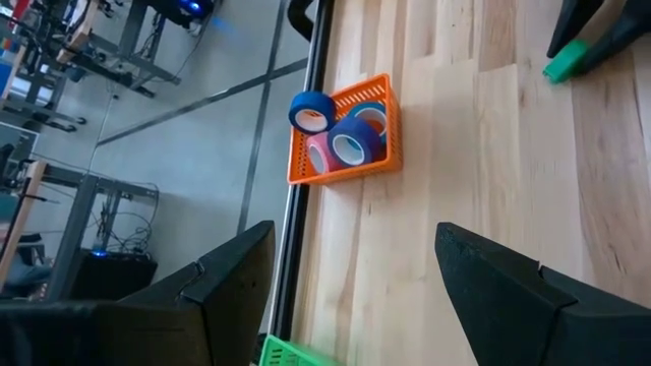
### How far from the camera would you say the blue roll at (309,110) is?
0.42 m

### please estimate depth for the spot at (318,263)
0.44 m

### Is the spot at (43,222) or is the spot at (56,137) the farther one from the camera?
the spot at (56,137)

